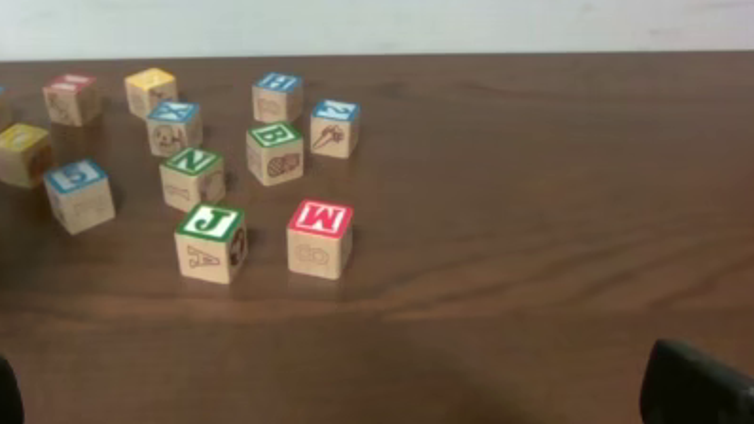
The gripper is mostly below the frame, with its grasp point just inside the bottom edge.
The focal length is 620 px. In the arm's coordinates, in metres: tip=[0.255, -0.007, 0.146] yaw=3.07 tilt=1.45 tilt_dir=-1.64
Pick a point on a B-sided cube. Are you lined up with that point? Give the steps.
B-sided cube: at (213, 233)
Spot straight below the gripper: below the image
Offset right in the image ≈ -0.059 m
Offset up in the image ≈ 0.201 m
Image right, in the arm's axes = (cos(yaw), sin(yaw)) = (cos(3.07), sin(3.07)) = (-0.997, 0.072)
Image up, in the arm's axes = (-sin(yaw), cos(yaw)) = (-0.072, -0.997)
Move = offset right × image right + offset up × image up = -0.059 × (-0.997, 0.072) + 0.201 × (-0.072, -0.997) = (0.044, -0.205) m
Goal = tip + move = (0.255, -0.007) + (0.044, -0.205) = (0.299, -0.212) m
Distance to move = √(0.044² + (-0.205)²) = 0.210 m
Lined up (within 0.02 m)? 0.210 ≥ 0.02, so no
